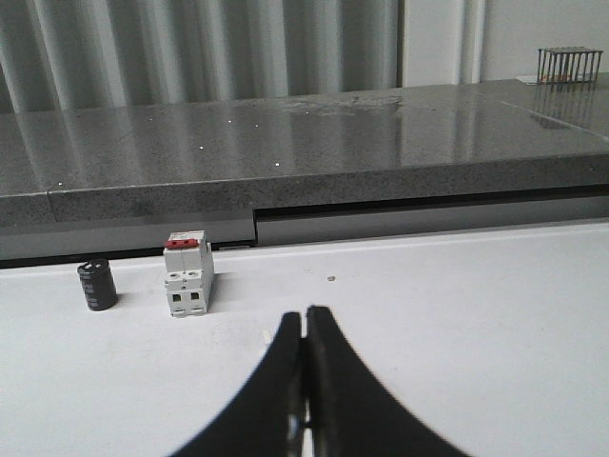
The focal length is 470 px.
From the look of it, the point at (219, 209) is 55.6 cm from the camera.
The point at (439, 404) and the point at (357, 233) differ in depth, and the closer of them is the point at (439, 404).
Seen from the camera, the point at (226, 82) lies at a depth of 104.1 cm.
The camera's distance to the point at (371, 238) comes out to 59.7 cm.
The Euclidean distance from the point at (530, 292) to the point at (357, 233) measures 20.7 cm.
